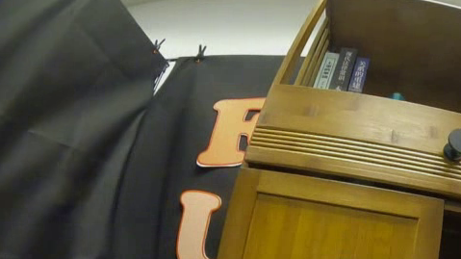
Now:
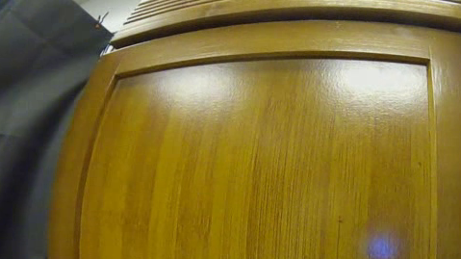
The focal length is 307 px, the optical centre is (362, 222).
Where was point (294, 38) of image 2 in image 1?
[357, 199]
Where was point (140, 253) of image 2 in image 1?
out of view
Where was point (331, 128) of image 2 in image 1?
[370, 250]
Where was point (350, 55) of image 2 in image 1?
[382, 213]
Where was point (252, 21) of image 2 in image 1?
[334, 179]
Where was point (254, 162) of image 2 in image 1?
out of view
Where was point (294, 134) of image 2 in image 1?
[354, 251]
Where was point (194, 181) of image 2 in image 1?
out of view
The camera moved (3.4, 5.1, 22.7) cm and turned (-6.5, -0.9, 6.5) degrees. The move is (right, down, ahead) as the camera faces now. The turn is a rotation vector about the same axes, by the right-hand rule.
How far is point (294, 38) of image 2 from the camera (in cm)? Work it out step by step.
Match in image 1: (357, 199)
Lens distortion: too large to triangulate
Depth ≈ 15.2 cm
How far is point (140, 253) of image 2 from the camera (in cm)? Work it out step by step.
Match in image 1: out of view, so can't triangulate
Depth ≈ 14.6 cm
